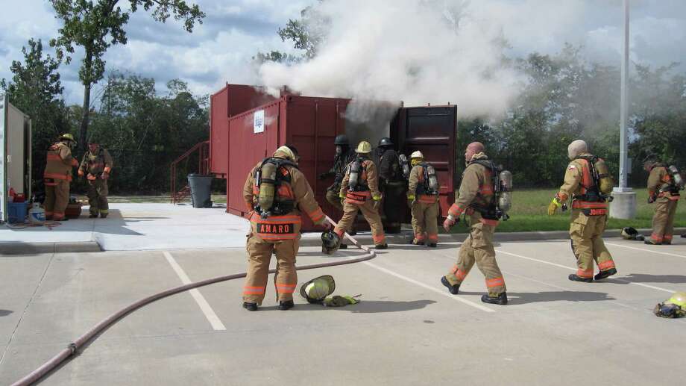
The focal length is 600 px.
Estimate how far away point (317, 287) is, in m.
6.219
